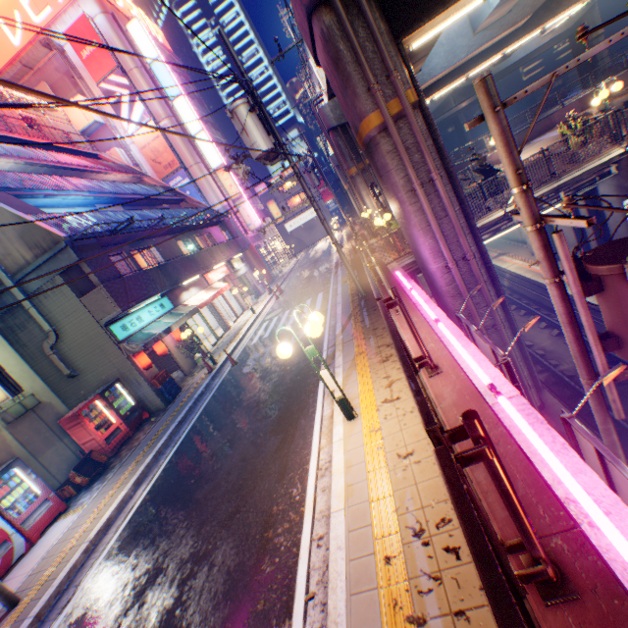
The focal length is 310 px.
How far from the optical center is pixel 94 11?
2670 centimetres

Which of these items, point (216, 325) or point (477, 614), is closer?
point (477, 614)

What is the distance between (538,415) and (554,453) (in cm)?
56

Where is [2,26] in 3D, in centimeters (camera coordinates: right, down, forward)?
(-2721, -2507, 2742)

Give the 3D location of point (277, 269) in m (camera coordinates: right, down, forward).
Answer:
(-4.63, -5.62, 39.50)

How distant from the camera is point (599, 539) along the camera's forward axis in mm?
2527

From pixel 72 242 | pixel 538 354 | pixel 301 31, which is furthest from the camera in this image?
pixel 538 354

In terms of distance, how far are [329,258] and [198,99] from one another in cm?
3070

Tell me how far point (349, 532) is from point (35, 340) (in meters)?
14.8

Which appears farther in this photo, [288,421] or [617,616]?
[288,421]

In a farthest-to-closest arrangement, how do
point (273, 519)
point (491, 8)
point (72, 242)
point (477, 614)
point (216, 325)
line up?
point (216, 325), point (491, 8), point (72, 242), point (273, 519), point (477, 614)

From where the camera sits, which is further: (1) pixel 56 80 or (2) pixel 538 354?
(1) pixel 56 80

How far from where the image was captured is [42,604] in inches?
234

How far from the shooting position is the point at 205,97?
246 feet

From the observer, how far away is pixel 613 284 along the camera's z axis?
4152mm

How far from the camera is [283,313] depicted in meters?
18.5

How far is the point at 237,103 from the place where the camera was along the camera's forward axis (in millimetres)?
9758

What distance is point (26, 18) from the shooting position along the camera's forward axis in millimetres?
27156

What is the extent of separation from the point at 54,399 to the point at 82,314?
10.6 ft

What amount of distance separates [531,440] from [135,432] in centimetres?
1370

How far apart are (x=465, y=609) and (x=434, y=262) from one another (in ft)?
28.1

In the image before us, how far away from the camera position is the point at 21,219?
438 inches

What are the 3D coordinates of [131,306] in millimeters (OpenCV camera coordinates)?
(-7314, -296, 12617)
